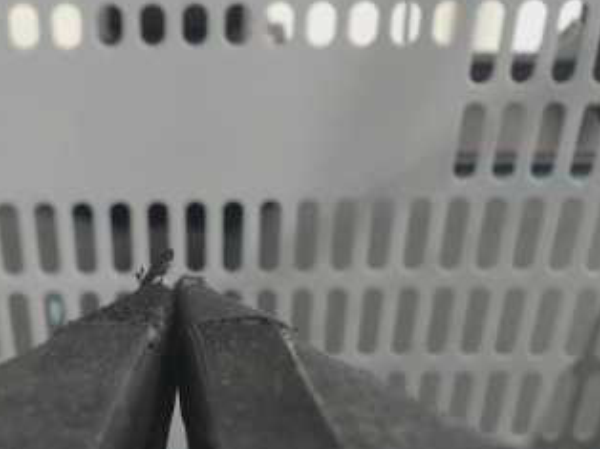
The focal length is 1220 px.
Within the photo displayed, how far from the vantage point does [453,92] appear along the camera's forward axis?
1.615ft

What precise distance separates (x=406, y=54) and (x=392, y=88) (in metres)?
0.02

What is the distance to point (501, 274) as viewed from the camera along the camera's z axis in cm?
56.0

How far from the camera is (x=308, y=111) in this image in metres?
0.49

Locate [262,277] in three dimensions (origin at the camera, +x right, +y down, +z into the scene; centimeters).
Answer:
(-1.6, 2.4, 53.7)

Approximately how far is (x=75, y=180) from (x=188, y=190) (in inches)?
1.84

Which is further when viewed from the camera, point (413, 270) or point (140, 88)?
point (413, 270)

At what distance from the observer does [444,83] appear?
19.27 inches

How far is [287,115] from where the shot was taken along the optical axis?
0.49m

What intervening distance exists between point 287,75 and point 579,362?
0.22 m

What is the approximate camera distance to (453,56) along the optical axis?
48.2 cm

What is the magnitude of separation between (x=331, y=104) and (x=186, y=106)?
0.190ft

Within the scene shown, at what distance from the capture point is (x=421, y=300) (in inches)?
22.15

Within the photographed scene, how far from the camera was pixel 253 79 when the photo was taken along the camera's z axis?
0.48 m

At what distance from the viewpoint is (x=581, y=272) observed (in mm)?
562

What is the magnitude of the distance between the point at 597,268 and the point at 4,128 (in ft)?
0.91

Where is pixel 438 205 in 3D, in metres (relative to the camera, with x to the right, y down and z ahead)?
(0.059, -0.008, 0.529)

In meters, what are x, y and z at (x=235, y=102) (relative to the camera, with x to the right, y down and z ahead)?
(-0.025, -0.048, 0.483)
